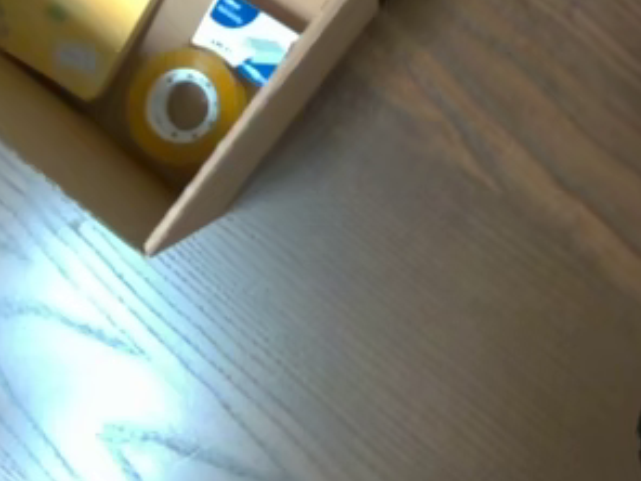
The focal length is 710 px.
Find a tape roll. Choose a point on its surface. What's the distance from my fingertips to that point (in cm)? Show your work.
Where the fingertips would meet: pixel (295, 419), depth ≈ 9.5 cm
Tape roll: pixel (189, 70), depth ≈ 33.5 cm
Ahead = object depth - fingertip depth = 33.5 - 9.5 = 24.0 cm
Right of the fingertips ≈ -5.1 cm
Down from the fingertips ≈ -7.8 cm
Distance = sqrt(ahead^2 + right^2 + down^2) = sqrt(24.0^2 + (-5.1)^2 + (-7.8)^2) = 25.7 cm
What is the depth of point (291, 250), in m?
0.352
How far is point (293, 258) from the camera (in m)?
0.352
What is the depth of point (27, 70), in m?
0.356
